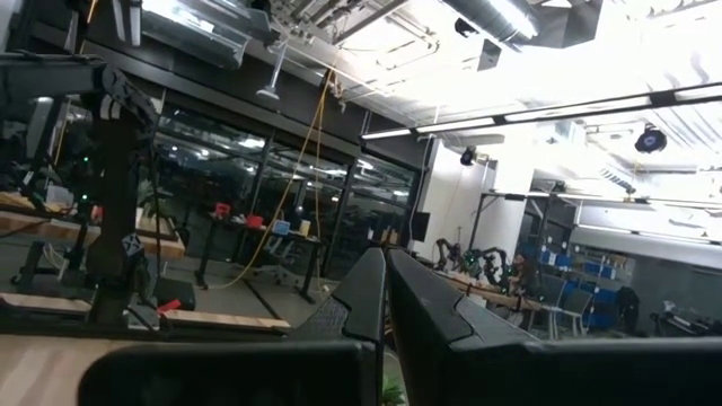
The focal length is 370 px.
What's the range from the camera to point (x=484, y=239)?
459.3 cm
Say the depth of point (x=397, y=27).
308.3 cm
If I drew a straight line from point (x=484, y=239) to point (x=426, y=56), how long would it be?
237.4 cm
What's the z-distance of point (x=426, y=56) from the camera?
338.3 cm
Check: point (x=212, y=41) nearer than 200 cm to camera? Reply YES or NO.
NO
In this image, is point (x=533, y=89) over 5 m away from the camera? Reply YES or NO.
NO
